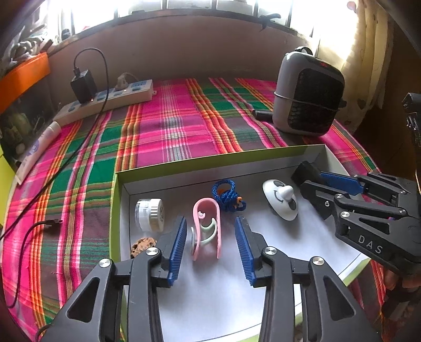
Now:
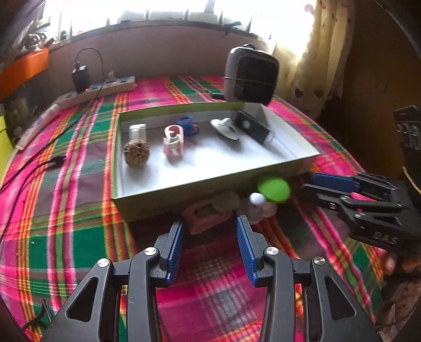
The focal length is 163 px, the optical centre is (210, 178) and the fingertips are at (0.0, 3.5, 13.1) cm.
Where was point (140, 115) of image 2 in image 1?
[154, 173]
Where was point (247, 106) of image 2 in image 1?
[308, 150]
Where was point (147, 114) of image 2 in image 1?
[165, 171]
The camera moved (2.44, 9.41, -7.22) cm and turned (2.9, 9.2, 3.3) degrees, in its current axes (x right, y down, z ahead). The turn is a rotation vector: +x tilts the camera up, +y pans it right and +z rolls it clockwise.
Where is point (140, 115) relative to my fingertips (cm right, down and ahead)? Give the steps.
Match in image 1: (154, 173)
Lens distortion: too large to triangulate
Depth by eye: about 19.8 cm
Right of the camera: about -9.6 cm
Down from the camera: about -8.8 cm
From the fingertips = (right, down, depth) - fingertips = (-9.6, -8.8, 19.8) - (0.0, 3.5, 13.1) = (-9.6, -12.3, 6.7) cm
If I closed now, would that point be between the fingertips? no
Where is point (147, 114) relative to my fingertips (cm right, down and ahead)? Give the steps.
Match in image 1: (165, 171)
Lens distortion: too large to triangulate
Depth by eye: about 20.1 cm
Right of the camera: about -8.7 cm
Down from the camera: about -9.0 cm
From the fingertips = (right, down, depth) - fingertips = (-8.7, -9.0, 20.1) - (0.0, 3.5, 13.1) = (-8.7, -12.5, 7.0) cm
If I closed now, would that point be between the fingertips? no
